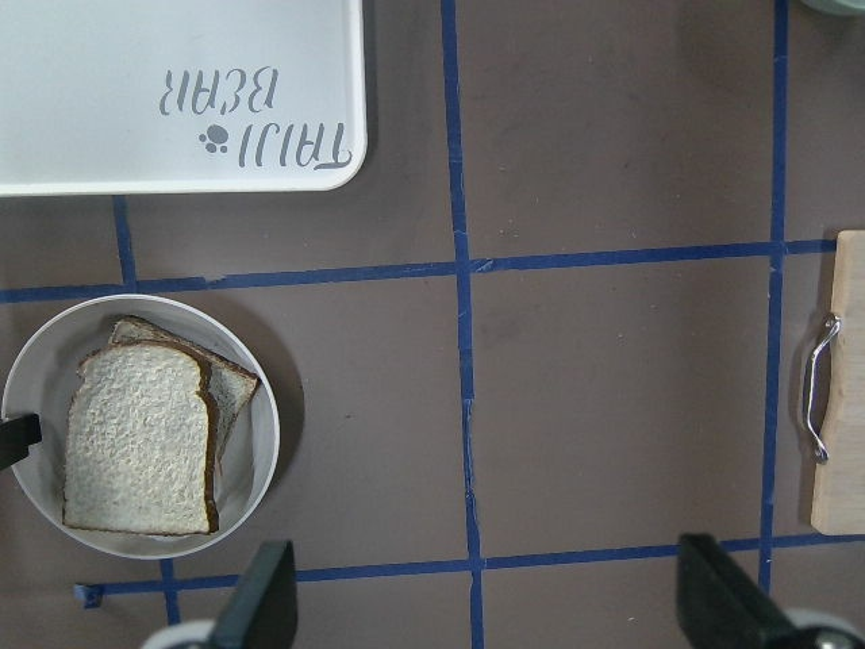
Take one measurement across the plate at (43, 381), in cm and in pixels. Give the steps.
Real span ≈ 19.7 cm
Edges: (110, 297), (174, 556)
Apparent span = √((174 - 110)² + (556 - 297)²) = 267 px
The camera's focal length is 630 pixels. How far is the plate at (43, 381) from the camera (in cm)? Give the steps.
Depth = focal length · real span / apparent span = 630 · 19.7 / 267 = 46.5 cm
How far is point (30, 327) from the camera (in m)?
0.46
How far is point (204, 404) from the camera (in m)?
0.43
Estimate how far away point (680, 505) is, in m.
0.50
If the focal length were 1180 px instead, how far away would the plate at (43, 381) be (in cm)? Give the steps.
Depth = focal length · real span / apparent span = 1180 · 19.7 / 267 = 87.1 cm
